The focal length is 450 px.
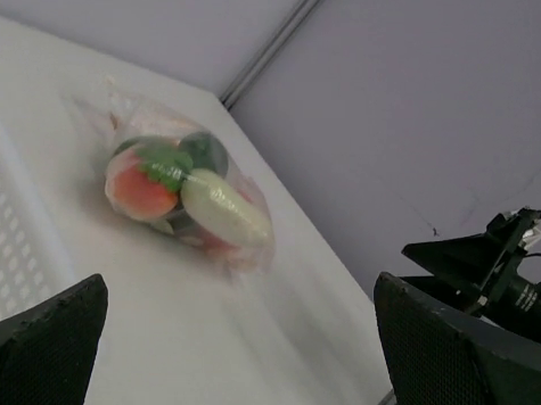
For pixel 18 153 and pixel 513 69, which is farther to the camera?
pixel 513 69

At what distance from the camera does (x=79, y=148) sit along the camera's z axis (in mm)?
528

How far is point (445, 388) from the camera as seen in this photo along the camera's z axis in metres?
0.099

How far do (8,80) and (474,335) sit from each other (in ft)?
1.917

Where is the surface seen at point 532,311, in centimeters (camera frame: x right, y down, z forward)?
(26.1, 10.9, 45.1)

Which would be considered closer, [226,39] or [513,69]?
[513,69]

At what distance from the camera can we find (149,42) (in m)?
0.823

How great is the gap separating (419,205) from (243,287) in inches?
17.48

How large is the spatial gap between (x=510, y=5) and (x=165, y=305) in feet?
2.513

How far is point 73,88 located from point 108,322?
381mm

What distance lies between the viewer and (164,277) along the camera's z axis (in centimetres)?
47.1

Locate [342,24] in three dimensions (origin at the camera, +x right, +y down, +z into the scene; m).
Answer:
(0.147, -0.367, 0.951)

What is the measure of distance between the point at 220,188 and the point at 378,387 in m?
0.382

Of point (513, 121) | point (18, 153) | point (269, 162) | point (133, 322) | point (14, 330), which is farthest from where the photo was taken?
point (269, 162)

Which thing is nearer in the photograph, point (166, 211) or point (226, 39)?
point (166, 211)

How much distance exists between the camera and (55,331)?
105mm

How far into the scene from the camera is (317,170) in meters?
0.966

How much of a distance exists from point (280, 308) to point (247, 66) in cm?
63.8

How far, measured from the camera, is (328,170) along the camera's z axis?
0.953m

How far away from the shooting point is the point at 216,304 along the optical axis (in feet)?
1.644

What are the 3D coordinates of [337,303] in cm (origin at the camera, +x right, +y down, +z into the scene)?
(10.9, 16.5, 72.4)

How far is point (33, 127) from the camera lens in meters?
0.495

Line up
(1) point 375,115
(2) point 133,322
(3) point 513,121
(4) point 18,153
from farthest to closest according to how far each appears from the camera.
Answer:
(1) point 375,115
(3) point 513,121
(4) point 18,153
(2) point 133,322
